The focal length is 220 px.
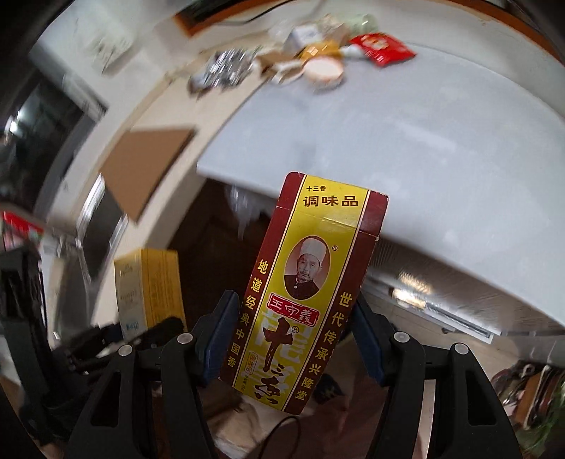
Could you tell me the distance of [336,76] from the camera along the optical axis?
201 millimetres

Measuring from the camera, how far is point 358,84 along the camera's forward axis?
0.708 feet

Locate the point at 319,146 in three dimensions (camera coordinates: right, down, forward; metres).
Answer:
(0.030, -0.097, 0.202)

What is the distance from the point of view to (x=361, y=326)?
3.45 inches

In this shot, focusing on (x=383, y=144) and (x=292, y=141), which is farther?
(x=292, y=141)

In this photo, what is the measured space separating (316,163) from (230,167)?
0.101m

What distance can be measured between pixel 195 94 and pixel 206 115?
0.516 feet

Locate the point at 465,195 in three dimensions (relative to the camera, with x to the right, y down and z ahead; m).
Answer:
(0.151, -0.041, 0.139)

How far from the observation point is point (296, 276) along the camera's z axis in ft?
0.333

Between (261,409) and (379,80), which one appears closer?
(379,80)

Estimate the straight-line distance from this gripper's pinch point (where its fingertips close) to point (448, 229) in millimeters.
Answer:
133

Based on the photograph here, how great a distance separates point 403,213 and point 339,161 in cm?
7.6

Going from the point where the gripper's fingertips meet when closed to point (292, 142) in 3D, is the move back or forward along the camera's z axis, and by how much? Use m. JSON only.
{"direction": "forward", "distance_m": 0.086}

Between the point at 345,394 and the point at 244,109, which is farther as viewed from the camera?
the point at 345,394

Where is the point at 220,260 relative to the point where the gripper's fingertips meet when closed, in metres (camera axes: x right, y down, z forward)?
(-0.125, -0.006, 0.248)

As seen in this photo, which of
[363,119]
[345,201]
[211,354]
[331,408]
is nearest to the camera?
[211,354]

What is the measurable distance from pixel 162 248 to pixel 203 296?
0.151 m

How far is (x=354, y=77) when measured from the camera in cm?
22.3

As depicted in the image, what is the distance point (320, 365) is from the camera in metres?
0.092

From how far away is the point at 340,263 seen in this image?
9.7 cm

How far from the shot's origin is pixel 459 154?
15.0cm

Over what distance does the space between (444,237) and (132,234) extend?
0.372 m

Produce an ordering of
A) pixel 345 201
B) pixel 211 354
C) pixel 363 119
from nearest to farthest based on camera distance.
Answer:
pixel 211 354 → pixel 345 201 → pixel 363 119

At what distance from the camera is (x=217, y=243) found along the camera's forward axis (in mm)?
351

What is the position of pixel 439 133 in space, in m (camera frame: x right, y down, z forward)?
(0.151, -0.112, 0.162)

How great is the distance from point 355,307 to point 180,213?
0.819 feet

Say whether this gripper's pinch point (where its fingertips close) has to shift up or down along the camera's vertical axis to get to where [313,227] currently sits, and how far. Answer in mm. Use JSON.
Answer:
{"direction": "up", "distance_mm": 44}
